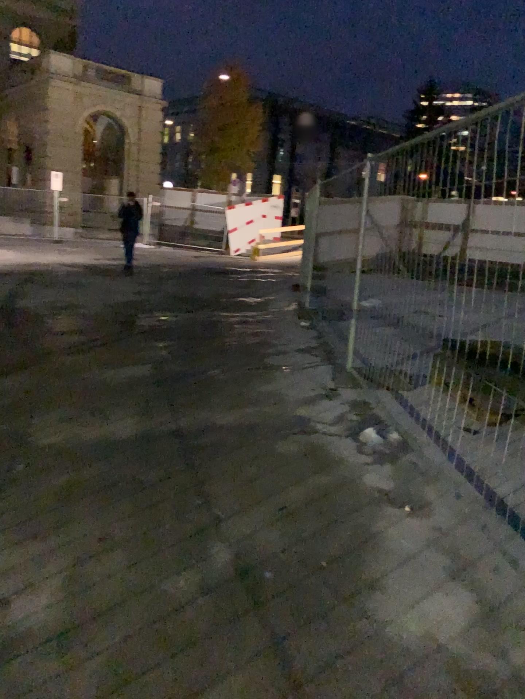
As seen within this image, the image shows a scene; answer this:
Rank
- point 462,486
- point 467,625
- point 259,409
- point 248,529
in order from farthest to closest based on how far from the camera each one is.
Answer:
point 259,409, point 462,486, point 248,529, point 467,625

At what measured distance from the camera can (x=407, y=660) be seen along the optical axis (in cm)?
192

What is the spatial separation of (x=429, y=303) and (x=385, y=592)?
1.60 m

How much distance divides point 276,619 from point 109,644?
0.58 m

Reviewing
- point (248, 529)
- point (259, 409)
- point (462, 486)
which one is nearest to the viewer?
point (248, 529)

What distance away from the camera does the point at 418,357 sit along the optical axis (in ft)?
11.2

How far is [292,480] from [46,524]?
127 centimetres

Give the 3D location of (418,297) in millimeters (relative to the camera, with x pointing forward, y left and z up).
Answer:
(3416, -923, 260)

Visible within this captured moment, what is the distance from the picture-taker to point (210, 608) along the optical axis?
6.93ft

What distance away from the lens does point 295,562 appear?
2428 mm

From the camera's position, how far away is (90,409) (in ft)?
13.6

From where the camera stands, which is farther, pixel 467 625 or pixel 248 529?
pixel 248 529

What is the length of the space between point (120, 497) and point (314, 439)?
139 cm

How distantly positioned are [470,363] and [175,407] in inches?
90.8

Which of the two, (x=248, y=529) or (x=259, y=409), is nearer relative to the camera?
(x=248, y=529)

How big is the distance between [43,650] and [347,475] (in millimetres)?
1856

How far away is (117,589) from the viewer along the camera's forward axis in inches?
85.7

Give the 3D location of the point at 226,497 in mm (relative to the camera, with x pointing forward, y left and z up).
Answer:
(2955, 176, -790)

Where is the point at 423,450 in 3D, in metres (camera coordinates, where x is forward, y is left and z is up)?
(3.63, -1.01, -0.68)

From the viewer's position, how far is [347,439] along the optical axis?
3.81 meters

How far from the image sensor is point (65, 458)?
10.8 ft

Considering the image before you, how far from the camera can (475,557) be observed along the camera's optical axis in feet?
8.25

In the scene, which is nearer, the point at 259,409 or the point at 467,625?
the point at 467,625
